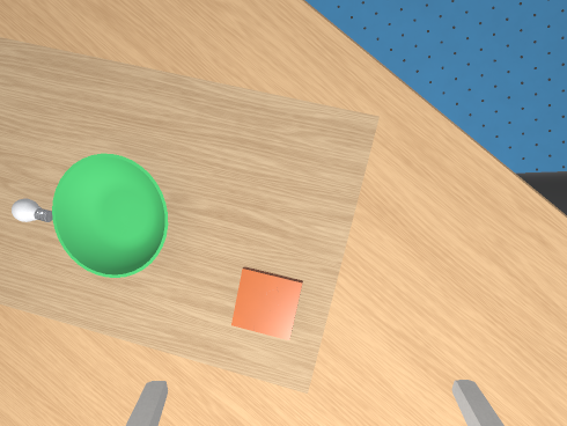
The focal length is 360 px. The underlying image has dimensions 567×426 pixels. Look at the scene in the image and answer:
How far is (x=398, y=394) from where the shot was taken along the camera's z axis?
1.120 feet

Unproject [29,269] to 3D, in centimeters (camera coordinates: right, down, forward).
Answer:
(-26.8, 6.0, 38.3)

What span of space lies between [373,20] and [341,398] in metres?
0.903

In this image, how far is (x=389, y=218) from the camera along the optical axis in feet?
1.078

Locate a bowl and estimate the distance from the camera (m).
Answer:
(110, 215), 0.360 m

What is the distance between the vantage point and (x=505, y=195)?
314mm

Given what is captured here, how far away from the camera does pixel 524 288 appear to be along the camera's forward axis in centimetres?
31.8

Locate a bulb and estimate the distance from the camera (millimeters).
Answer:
[30, 211], 356 millimeters

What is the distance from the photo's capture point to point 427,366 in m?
0.335

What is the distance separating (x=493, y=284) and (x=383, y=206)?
0.390 feet

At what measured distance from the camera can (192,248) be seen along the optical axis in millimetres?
356

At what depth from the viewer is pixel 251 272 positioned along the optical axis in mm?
341

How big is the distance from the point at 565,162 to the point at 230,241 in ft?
3.090

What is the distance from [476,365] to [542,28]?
91.5 centimetres

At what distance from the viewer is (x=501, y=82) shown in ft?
2.986

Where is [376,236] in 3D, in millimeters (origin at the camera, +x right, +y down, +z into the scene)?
(85, 23, 332)

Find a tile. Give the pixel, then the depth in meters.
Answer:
[266, 302], 0.342 meters
